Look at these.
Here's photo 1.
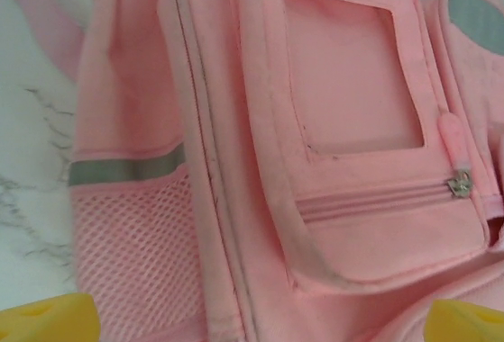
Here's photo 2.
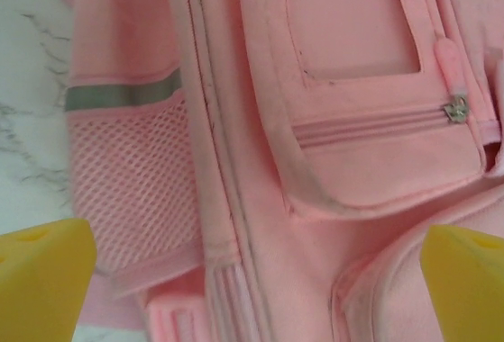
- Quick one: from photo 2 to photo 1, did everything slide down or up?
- down
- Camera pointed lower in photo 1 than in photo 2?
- no
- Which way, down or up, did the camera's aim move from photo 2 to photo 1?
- up
